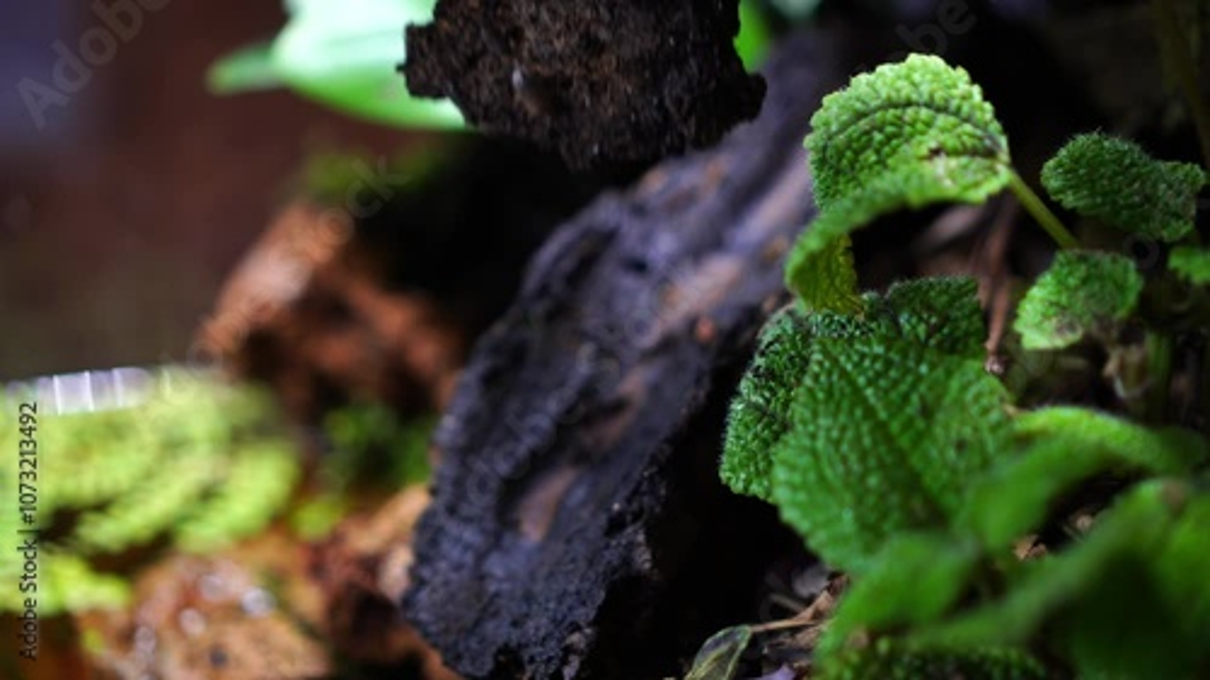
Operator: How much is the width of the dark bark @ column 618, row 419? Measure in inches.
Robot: approx. 1.7 inches
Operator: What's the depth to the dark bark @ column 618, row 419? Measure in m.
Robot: approx. 0.208 meters
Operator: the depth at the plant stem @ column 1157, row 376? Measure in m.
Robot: approx. 0.159 meters
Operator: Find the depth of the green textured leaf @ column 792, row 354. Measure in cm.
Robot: approx. 16.1 centimeters
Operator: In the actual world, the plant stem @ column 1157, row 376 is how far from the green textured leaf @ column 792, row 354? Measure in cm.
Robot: approx. 3.3 centimeters
